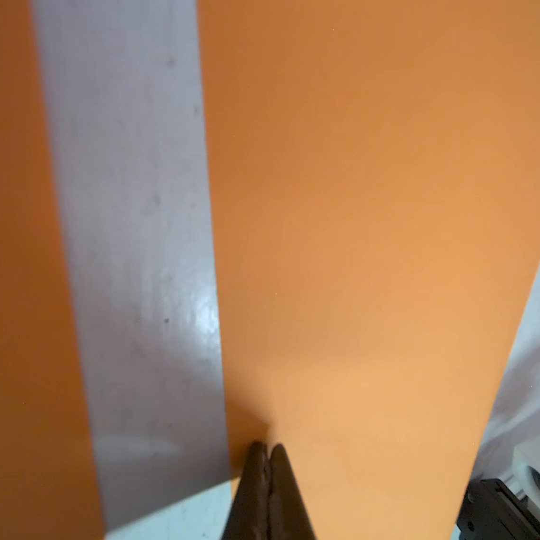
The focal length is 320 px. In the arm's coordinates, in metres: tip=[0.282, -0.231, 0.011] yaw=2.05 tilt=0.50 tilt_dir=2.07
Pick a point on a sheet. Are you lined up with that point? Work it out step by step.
Sheet: at (348, 246)
Spot straight below the gripper: (263, 462)
Offset right in the picture ≈ 0.022 m
Offset up in the picture ≈ 0.060 m
Picture right, in the arm's axes = (cos(yaw), sin(yaw)) = (cos(2.05), sin(2.05)) = (-0.461, 0.887)
Picture up, in the arm's axes = (-sin(yaw), cos(yaw)) = (-0.887, -0.461)
Move = offset right × picture right + offset up × picture up = 0.022 × (-0.461, 0.887) + 0.060 × (-0.887, -0.461) = (-0.063, -0.008) m
Target = tip + move = (0.282, -0.231) + (-0.063, -0.008) = (0.219, -0.239) m
Length of the move = √((-0.063)² + (-0.008)²) = 0.064 m
Lined up (within 0.02 m)? 0.064 ≥ 0.02, so no
